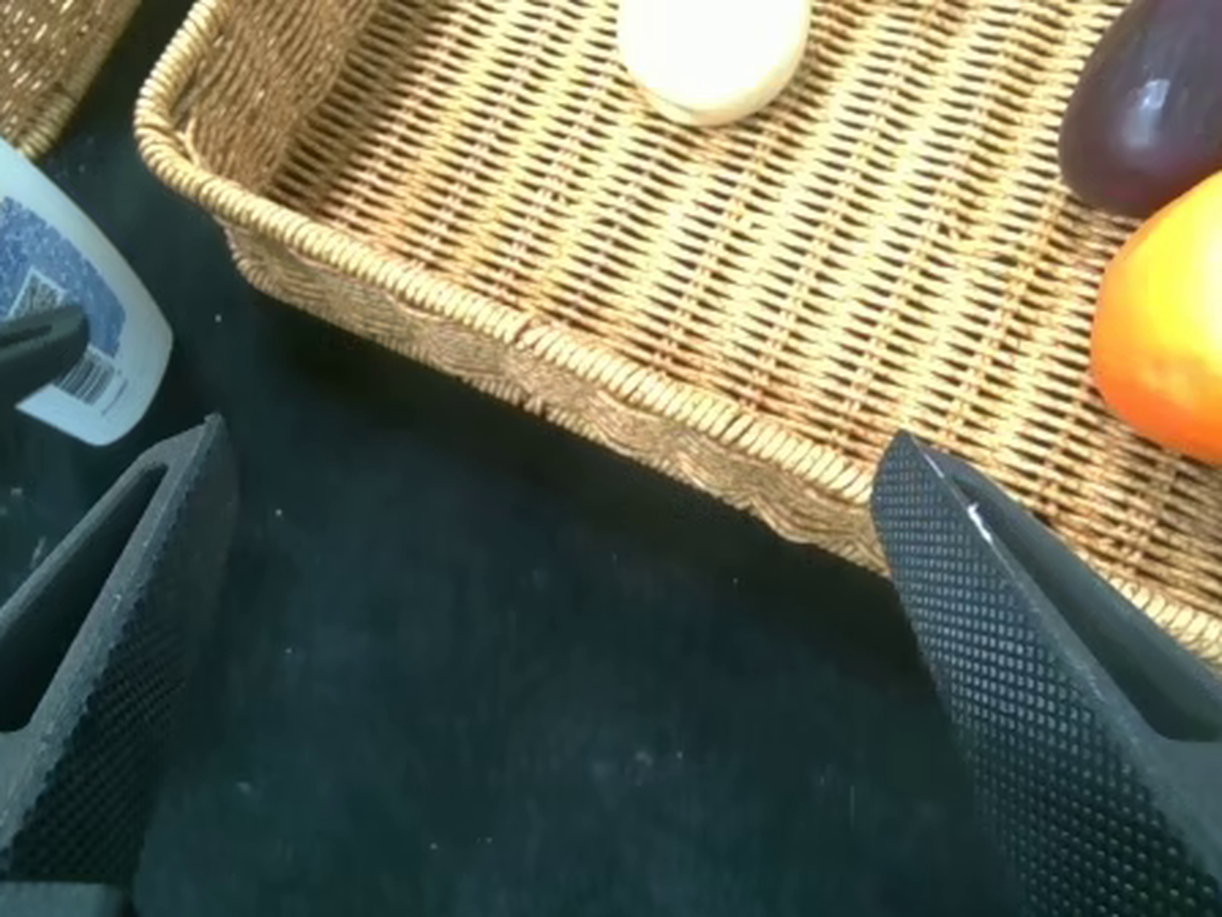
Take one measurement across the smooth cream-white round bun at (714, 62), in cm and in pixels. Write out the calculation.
Real span ≈ 5.3 cm
Edge pixels: (623, 62), (800, 62)
Span in the image = 800 - 623 = 177 px
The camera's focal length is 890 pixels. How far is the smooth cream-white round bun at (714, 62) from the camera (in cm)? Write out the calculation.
Distance from the camera = focal length × real span / span in the image = 890 × 5.3 / 177 = 26.6 cm
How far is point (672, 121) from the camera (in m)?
0.29
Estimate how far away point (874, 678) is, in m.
0.25
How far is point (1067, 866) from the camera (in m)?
0.08
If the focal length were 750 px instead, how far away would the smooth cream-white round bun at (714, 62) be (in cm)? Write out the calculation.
Distance from the camera = focal length × real span / span in the image = 750 × 5.3 / 177 = 22.5 cm
